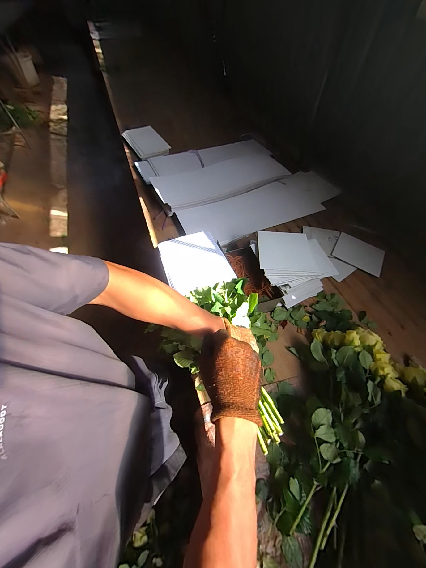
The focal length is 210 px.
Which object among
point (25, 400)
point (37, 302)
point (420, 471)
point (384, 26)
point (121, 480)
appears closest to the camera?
point (25, 400)

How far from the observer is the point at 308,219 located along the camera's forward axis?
3.232 feet

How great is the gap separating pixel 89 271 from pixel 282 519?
0.57 metres

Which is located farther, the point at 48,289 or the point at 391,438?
the point at 391,438

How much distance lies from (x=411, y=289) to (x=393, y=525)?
61.6cm

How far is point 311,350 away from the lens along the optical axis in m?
0.56

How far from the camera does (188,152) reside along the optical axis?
1.15 metres

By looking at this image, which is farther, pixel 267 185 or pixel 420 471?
pixel 267 185

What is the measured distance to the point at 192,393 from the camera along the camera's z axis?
68.3 cm

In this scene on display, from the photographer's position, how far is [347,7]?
81.6cm

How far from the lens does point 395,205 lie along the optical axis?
0.82 m

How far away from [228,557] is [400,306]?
2.527 ft

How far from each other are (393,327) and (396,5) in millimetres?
1069

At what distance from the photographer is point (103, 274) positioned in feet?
0.97

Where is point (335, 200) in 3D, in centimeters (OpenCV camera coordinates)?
(56.6, -38.6, 95.7)

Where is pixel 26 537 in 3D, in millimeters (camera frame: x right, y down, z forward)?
(-149, 202, 166)

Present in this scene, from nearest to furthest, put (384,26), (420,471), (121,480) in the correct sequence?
(121,480) → (420,471) → (384,26)

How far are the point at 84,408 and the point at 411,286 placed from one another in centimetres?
93.0

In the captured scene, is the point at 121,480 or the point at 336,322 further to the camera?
the point at 336,322

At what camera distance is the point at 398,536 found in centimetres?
33.6

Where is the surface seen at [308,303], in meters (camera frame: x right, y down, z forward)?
(0.315, 0.066, 0.683)

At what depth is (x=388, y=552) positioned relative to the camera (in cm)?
34.3

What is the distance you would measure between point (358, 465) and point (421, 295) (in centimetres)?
54.7
